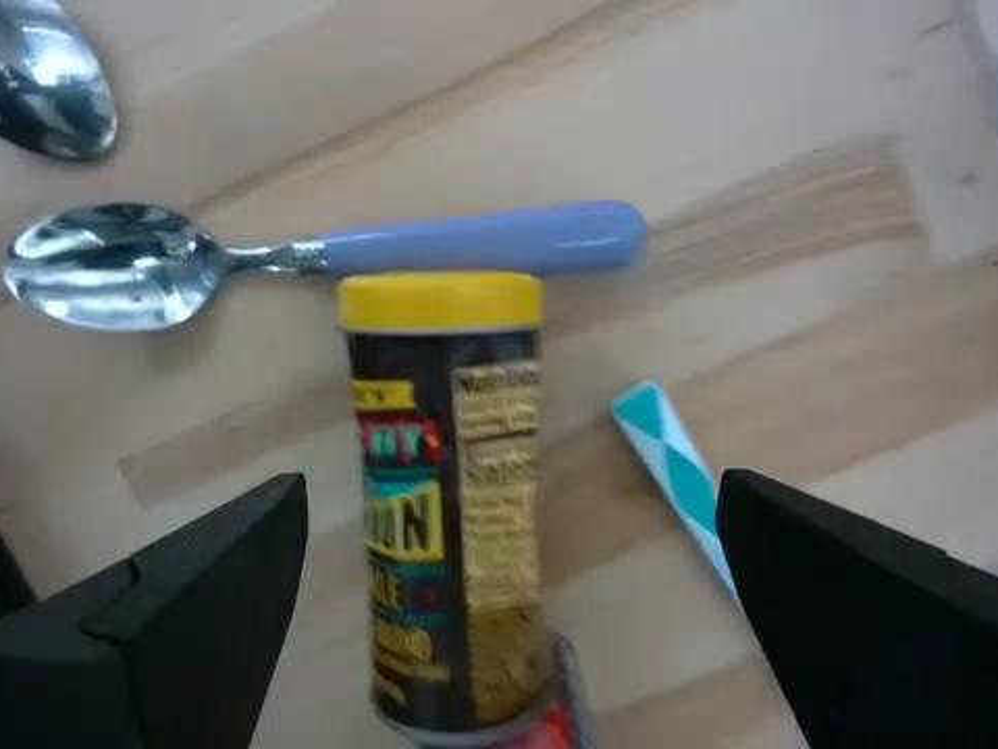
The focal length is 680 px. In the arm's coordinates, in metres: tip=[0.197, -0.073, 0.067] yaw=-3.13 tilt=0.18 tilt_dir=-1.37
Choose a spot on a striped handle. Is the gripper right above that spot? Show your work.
Striped handle: pixel (666, 450)
Where the gripper would land: (505, 433)
Error right in the image ≈ 0.046 m
Error up in the image ≈ -0.015 m
Image right, in the arm's axes = (cos(yaw), sin(yaw)) = (cos(-3.13), sin(-3.13)) = (-1.000, -0.012)
Image up, in the arm's axes = (-sin(yaw), cos(yaw)) = (0.012, -1.000)
Move = error right × image right + error up × image up = 0.046 × (-1.000, -0.012) + (-0.015) × (0.012, -1.000) = (-0.046, 0.014) m
Goal = tip + move = (0.197, -0.073) + (-0.046, 0.014) = (0.151, -0.059) m
Length of the move = √((-0.046)² + 0.014²) = 0.048 m
Lined up (within 0.02 m)? 0.048 ≥ 0.02, so no
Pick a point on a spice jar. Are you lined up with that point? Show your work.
Spice jar: pixel (445, 500)
Where the gripper would land: (505, 433)
Error right in the image ≈ -0.014 m
Error up in the image ≈ -0.015 m
Image right, in the arm's axes = (cos(yaw), sin(yaw)) = (cos(-3.13), sin(-3.13)) = (-1.000, -0.012)
Image up, in the arm's axes = (-sin(yaw), cos(yaw)) = (0.012, -1.000)
Move = error right × image right + error up × image up = -0.014 × (-1.000, -0.012) + (-0.015) × (0.012, -1.000) = (0.014, 0.015) m
Goal = tip + move = (0.197, -0.073) + (0.014, 0.015) = (0.211, -0.058) m
Length of the move = √(0.014² + 0.015²) = 0.021 m
Lined up (within 0.02 m)? 0.021 ≥ 0.02, so no
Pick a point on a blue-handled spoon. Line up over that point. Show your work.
Blue-handled spoon: pixel (321, 248)
Where the gripper would land: (505, 433)
Error right in the image ≈ -0.051 m
Error up in the image ≈ 0.042 m
Image right, in the arm's axes = (cos(yaw), sin(yaw)) = (cos(-3.13), sin(-3.13)) = (-1.000, -0.012)
Image up, in the arm's axes = (-sin(yaw), cos(yaw)) = (0.012, -1.000)
Move = error right × image right + error up × image up = -0.051 × (-1.000, -0.012) + 0.042 × (0.012, -1.000) = (0.052, -0.041) m
Goal = tip + move = (0.197, -0.073) + (0.052, -0.041) = (0.249, -0.114) m
Length of the move = √(0.052² + (-0.041)²) = 0.066 m
Lined up before moving (within 0.02 m)? 0.066 ≥ 0.02, so no
